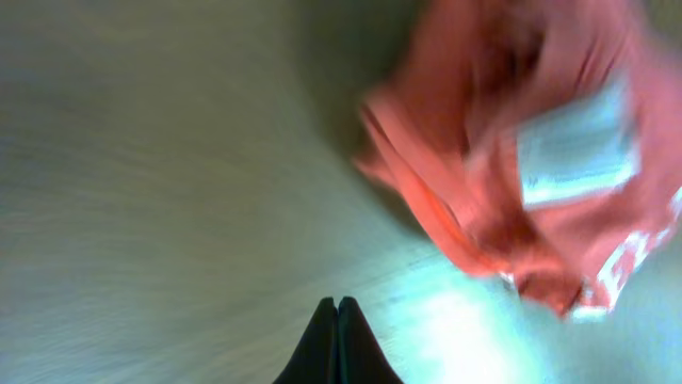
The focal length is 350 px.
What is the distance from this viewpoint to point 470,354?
0.768ft

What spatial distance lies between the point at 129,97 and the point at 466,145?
15.7 cm

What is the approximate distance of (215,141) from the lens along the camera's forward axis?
0.165 m

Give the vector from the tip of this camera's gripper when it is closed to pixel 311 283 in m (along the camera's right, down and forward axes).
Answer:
(-0.016, 0.016, 0.095)

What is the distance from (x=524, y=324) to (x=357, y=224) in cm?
15.4

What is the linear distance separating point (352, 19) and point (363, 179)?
84 mm

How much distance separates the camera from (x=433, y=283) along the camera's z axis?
0.217m

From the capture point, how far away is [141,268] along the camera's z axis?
0.162 meters

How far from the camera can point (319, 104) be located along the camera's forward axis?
179 millimetres

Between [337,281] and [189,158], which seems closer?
[189,158]

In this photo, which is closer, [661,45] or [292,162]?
[292,162]

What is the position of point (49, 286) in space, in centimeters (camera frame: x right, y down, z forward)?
(-12.9, 4.1, 15.1)

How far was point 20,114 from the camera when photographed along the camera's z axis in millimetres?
140

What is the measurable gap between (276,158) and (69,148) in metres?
0.088

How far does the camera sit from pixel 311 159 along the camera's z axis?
0.596 feet

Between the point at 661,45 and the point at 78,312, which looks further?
the point at 661,45

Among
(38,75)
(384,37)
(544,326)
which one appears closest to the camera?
(38,75)

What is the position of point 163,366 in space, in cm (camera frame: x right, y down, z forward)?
(-8.9, 8.6, 17.1)

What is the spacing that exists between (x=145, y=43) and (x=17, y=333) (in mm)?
138

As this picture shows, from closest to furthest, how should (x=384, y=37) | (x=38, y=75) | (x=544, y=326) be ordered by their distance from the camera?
(x=38, y=75)
(x=384, y=37)
(x=544, y=326)

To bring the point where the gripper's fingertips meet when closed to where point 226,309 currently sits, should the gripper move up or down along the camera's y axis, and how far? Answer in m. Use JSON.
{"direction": "down", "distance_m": 0.026}

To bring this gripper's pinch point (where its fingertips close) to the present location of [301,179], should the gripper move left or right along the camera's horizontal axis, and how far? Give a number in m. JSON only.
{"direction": "left", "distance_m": 0.021}

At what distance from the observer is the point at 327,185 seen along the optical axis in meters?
0.186

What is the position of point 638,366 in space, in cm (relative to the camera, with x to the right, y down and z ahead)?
(25.8, 15.1, 29.9)

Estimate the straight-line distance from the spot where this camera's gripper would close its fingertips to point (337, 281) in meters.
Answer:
0.101

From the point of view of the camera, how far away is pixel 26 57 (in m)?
0.138

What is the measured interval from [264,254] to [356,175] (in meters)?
0.064
